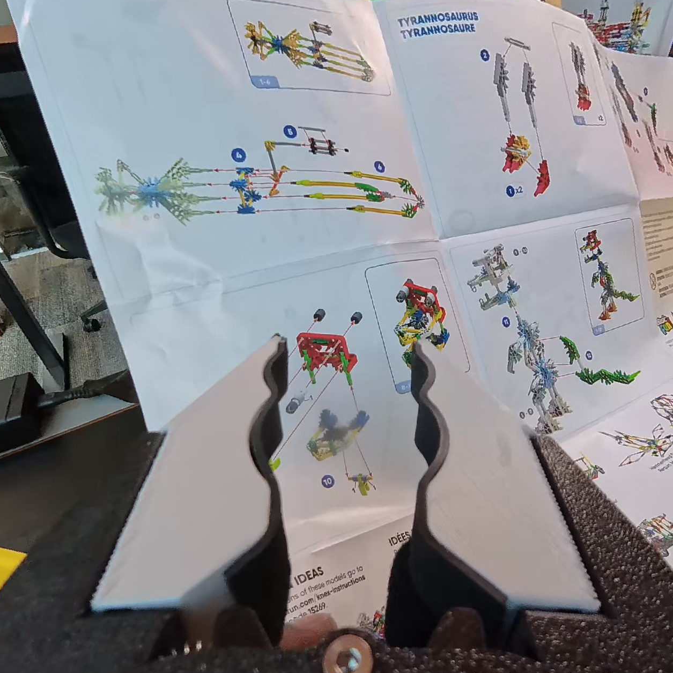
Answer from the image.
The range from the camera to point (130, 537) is 7 cm.
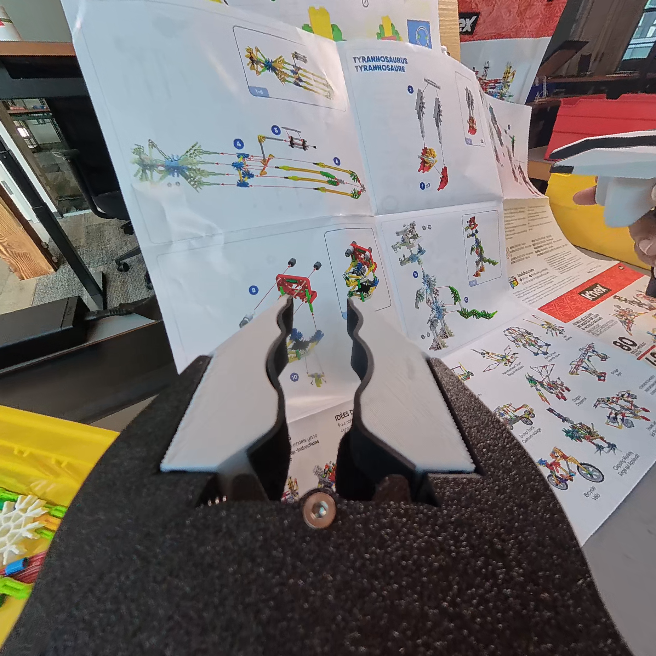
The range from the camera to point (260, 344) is 10 cm.
